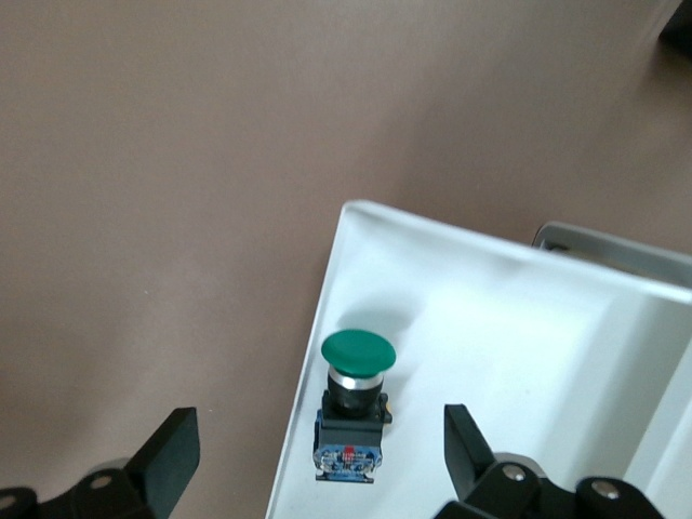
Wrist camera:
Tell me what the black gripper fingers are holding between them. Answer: Nothing; they're empty.
ok so the spot at 497,314 and the green-capped button at 357,402, which one is further away from the camera in this shot Answer: The spot at 497,314.
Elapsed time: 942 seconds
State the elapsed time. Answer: The elapsed time is 942 seconds.
How far off is the surface at 32,117 from whoever took this picture in cm? Answer: 27.7cm.
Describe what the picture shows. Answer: A green mushroom-head push button lies in a white tray on a brownish surface, with black gripper fingers at the bottom of the view.
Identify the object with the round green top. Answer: A push button switch.
